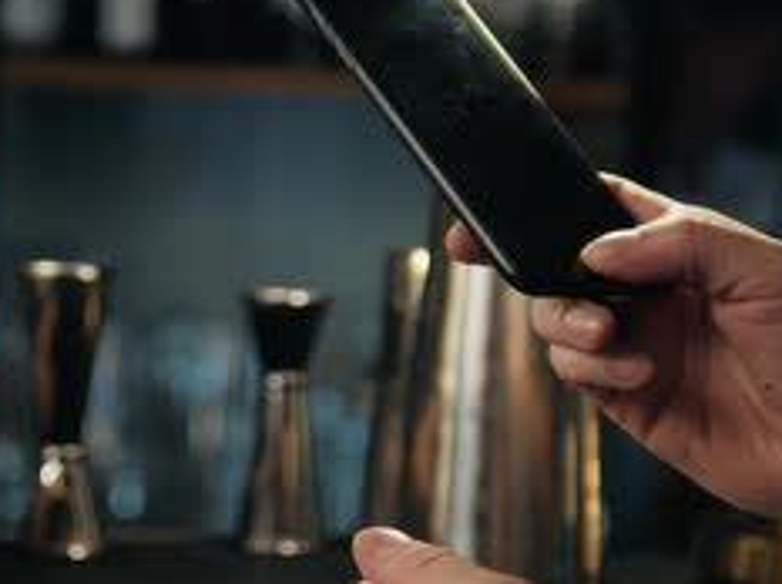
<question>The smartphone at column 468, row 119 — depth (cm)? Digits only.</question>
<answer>110.8</answer>
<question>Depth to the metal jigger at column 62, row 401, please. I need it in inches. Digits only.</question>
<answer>54.3</answer>
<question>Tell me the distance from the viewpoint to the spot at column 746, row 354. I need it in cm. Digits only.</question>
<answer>115.4</answer>
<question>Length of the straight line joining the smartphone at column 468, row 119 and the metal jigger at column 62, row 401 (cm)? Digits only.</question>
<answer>31.5</answer>
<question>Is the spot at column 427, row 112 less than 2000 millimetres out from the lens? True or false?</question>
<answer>True</answer>
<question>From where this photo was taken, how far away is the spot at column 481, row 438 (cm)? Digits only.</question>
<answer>132.7</answer>
